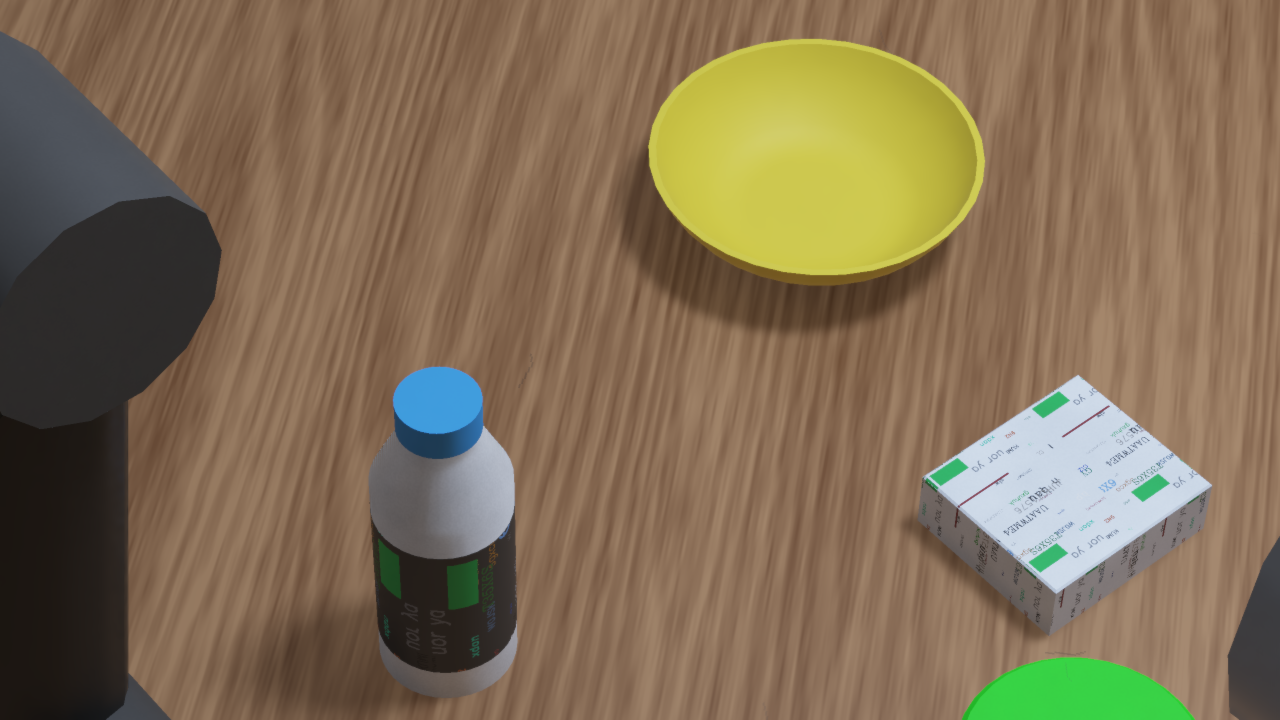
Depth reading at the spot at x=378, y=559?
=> around 1.22 meters
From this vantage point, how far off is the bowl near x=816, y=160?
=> around 1.44 meters
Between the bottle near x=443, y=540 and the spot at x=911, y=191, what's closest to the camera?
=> the bottle near x=443, y=540
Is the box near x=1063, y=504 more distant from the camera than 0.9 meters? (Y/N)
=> Y
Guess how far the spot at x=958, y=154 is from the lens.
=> around 1.42 meters
